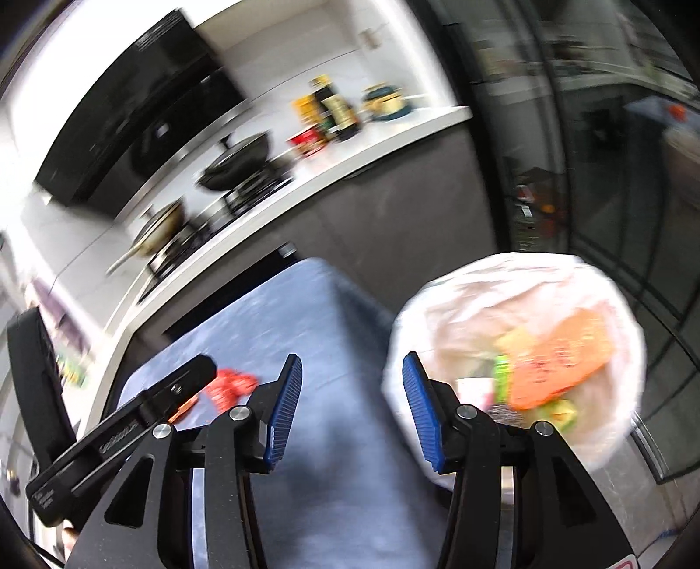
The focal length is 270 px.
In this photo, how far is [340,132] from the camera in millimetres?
848

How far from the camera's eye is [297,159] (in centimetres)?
103.4

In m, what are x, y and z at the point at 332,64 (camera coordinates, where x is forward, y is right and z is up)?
(0.877, -0.084, 1.023)

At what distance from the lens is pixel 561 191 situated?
52.7 cm

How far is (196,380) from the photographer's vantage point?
140 millimetres

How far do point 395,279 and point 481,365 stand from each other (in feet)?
1.857

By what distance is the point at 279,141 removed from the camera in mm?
1040

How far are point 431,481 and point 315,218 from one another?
66.5 centimetres

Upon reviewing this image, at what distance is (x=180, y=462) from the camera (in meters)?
0.062

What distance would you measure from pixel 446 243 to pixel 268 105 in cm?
94.3

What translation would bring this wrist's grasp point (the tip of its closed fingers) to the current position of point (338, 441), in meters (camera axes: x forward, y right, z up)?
(0.094, -0.013, -0.098)

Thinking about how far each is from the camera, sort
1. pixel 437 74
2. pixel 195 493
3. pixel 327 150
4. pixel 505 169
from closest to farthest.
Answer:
pixel 195 493
pixel 437 74
pixel 505 169
pixel 327 150

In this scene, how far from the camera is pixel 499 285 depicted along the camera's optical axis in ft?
0.959

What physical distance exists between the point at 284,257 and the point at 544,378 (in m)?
0.700

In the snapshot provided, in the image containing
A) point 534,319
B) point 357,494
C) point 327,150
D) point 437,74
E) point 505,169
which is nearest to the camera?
point 357,494

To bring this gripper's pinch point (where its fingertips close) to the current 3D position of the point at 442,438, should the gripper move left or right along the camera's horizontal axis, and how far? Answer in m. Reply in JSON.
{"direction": "right", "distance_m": 0.025}

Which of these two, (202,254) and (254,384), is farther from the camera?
(202,254)

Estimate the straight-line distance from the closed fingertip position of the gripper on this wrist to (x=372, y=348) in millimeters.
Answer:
254

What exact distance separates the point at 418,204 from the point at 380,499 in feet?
2.476

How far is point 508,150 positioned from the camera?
668mm

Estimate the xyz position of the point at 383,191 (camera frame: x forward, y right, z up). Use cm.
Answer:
(71.7, 8.9, 28.8)

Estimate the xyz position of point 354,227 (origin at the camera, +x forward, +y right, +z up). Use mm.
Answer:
(762, 8, 193)

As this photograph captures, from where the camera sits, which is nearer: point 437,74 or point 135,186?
point 437,74

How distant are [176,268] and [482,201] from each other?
106.0 centimetres

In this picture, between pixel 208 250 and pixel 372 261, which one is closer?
pixel 208 250

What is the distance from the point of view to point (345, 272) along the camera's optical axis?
84.4 cm

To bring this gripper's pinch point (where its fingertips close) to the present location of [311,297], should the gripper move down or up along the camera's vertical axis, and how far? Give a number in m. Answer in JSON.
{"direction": "up", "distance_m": 0.032}
